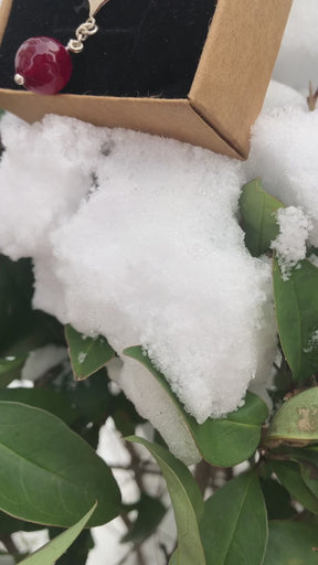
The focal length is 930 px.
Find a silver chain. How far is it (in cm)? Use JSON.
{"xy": [83, 35], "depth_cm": 20.7}
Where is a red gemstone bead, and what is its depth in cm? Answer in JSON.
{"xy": [43, 65], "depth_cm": 19.4}
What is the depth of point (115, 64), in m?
0.202
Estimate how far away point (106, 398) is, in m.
0.261
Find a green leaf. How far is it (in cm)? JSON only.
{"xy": [221, 430], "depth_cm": 19.8}
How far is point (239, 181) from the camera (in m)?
0.211
